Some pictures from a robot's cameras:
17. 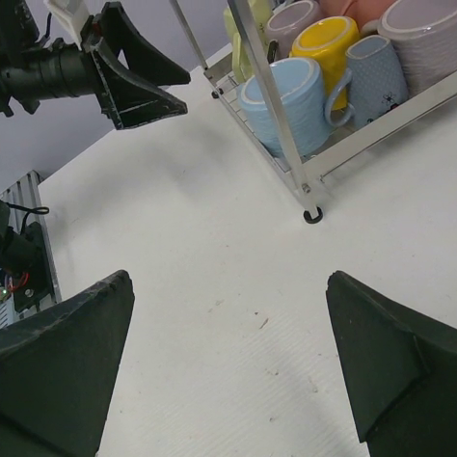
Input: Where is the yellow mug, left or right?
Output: right
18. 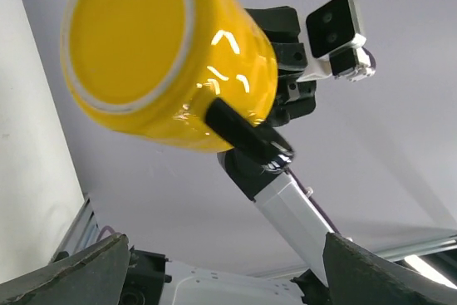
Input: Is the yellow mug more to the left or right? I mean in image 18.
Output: left
